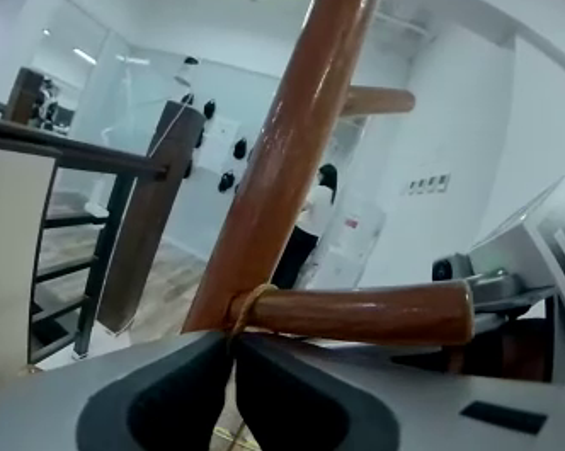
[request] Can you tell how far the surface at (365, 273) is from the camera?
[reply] 201.3 cm
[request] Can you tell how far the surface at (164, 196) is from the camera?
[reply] 103.0 cm
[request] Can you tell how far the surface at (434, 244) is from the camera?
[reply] 118.4 cm
